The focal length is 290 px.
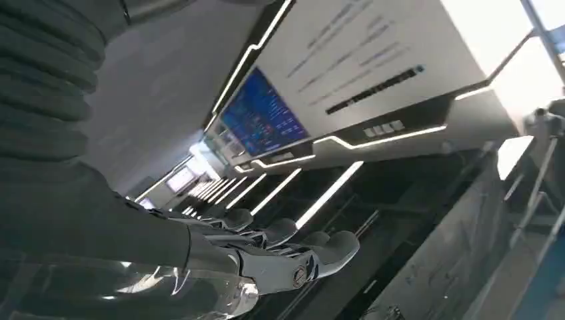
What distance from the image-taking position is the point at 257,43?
407.0 cm

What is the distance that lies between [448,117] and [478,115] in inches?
11.42

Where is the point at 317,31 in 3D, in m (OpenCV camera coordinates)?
(0.390, -1.479, 3.243)

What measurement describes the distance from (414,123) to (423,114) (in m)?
0.193

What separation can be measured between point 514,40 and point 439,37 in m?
0.736

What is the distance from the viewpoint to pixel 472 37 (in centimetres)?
239.1

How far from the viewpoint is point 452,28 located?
236.4 cm

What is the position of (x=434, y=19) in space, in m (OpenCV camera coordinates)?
(1.276, -1.202, 2.401)

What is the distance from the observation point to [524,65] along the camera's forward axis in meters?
2.592

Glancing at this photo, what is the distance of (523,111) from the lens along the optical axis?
252.8 centimetres

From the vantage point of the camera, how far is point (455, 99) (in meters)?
2.735

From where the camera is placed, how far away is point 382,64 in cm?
299.6

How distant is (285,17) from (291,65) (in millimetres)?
657

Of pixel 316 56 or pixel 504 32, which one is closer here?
pixel 504 32

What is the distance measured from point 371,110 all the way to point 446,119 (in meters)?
0.877

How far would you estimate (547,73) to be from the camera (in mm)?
2694

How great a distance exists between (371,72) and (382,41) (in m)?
0.394

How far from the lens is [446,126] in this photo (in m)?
2.996

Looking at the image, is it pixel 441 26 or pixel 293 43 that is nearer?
pixel 441 26

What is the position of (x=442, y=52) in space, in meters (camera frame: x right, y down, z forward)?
(1.411, -0.973, 2.536)
